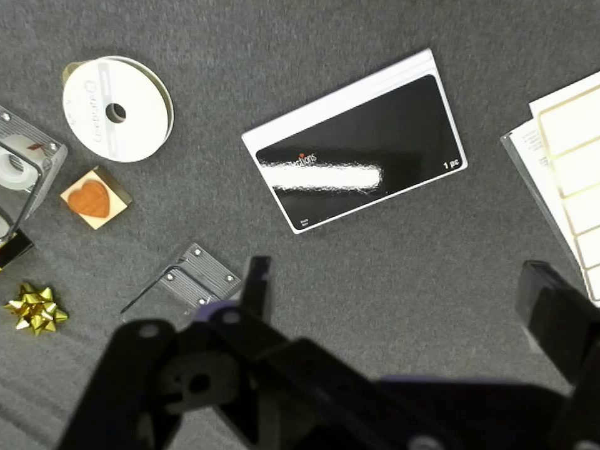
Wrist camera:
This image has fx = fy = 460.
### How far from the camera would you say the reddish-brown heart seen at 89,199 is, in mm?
494mm

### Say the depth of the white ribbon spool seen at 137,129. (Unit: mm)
456mm

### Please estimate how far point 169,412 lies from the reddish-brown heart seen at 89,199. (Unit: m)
0.434m

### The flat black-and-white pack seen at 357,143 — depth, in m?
0.466m

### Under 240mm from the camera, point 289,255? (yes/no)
no

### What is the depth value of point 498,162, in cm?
47.5cm

